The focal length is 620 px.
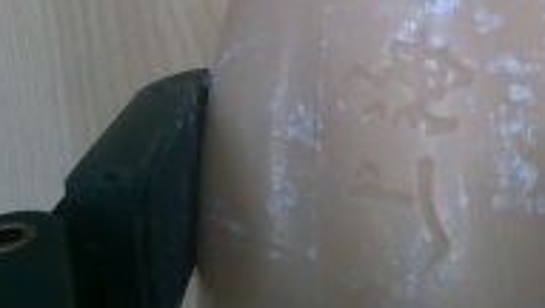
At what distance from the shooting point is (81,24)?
0.688 feet

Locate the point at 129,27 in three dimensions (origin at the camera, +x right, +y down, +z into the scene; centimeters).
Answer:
(-4.7, -4.2, 20.9)

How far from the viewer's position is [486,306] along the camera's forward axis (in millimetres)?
65

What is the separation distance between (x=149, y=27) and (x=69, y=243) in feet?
0.49

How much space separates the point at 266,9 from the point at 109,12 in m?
0.15

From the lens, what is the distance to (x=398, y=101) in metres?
0.07

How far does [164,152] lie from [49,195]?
0.14 metres

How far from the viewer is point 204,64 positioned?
20.5cm

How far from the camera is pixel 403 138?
0.07m

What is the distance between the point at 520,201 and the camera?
0.07 metres

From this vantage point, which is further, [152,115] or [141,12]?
[141,12]

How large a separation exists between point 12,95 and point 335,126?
16.4cm

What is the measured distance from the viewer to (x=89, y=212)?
0.223 feet

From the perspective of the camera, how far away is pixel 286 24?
0.243 ft

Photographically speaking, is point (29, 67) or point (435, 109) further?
point (29, 67)

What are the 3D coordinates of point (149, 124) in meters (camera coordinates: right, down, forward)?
(-0.015, -0.004, 0.079)

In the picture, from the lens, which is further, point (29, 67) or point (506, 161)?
point (29, 67)

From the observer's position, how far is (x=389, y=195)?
66 millimetres

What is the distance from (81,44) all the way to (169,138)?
0.477 feet

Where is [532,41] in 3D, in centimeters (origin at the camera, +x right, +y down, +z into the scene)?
(3.1, -1.3, 7.1)
